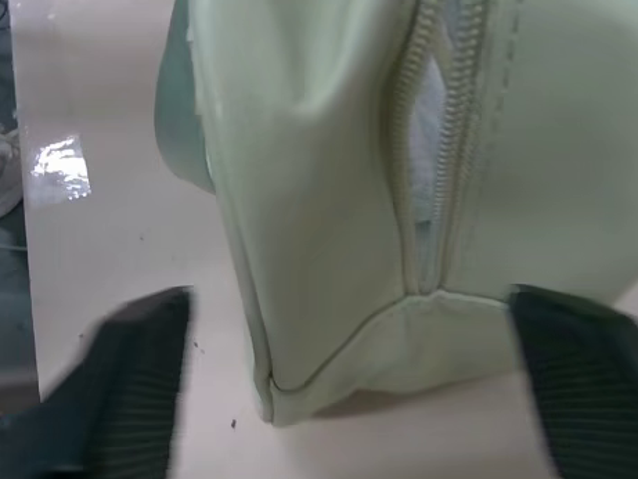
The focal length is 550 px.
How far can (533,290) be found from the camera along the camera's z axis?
0.100m

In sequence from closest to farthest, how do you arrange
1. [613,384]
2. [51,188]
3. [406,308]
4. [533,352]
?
[613,384] → [533,352] → [406,308] → [51,188]

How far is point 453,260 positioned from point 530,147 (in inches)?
1.12

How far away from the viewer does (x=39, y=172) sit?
0.861 ft

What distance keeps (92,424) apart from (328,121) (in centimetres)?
5.5

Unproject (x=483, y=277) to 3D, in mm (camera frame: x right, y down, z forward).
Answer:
(35, 8, 119)

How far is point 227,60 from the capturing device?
0.270 ft

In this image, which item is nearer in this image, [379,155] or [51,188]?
[379,155]

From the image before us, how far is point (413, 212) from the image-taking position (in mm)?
104

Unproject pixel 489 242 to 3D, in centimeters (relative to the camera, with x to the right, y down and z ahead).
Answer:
(3.4, 0.1, 11.2)

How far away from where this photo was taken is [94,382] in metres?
0.066

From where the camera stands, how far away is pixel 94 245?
0.790 feet

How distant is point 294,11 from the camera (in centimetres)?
8.5

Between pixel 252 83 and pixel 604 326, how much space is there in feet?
0.204

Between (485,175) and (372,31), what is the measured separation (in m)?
0.033

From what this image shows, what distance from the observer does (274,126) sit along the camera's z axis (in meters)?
0.085

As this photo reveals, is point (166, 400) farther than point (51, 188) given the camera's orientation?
No

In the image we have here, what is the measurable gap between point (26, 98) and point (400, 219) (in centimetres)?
26.1

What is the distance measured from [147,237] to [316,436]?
11.4 cm

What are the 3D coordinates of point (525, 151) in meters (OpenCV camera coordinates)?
(0.036, -0.015, 0.098)

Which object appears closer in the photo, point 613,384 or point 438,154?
point 613,384

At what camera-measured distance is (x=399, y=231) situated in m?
0.107

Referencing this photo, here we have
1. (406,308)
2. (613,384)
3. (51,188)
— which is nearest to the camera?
(613,384)
